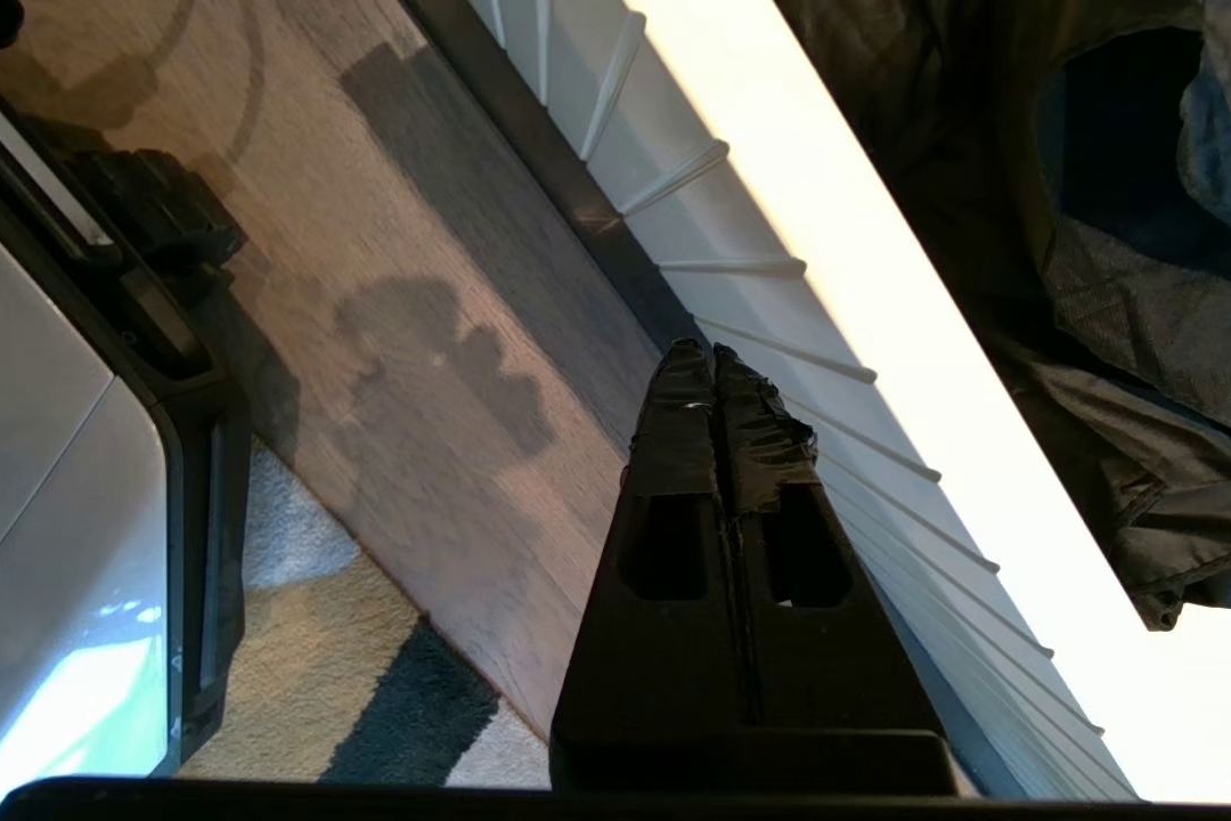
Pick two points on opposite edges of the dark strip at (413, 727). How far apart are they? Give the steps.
Actual size ≈ 8.0 cm
Opposite edges: (372, 699), (458, 758)
Apparent size = √((458 - 372)² + (758 - 699)²) = 104 px
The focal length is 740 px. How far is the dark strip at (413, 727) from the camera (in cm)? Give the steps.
Depth = focal length · actual size / apparent size = 740 · 8.0 / 104 = 56.9 cm
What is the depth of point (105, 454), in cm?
26.0
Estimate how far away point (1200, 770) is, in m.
0.146
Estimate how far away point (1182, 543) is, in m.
0.164
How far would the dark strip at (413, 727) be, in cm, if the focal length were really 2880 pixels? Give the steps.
Depth = focal length · actual size / apparent size = 2880 · 8.0 / 104 = 221.5 cm
